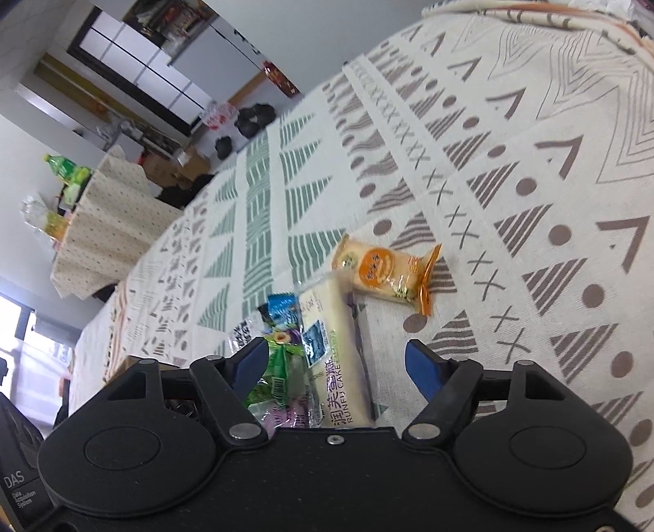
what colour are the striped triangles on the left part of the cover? green
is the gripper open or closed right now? it's open
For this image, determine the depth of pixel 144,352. approx. 46.7 cm
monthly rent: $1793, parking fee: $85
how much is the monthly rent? $1793
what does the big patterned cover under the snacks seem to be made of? it looks like woven fabric.
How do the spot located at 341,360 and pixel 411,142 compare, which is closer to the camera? the spot located at 341,360
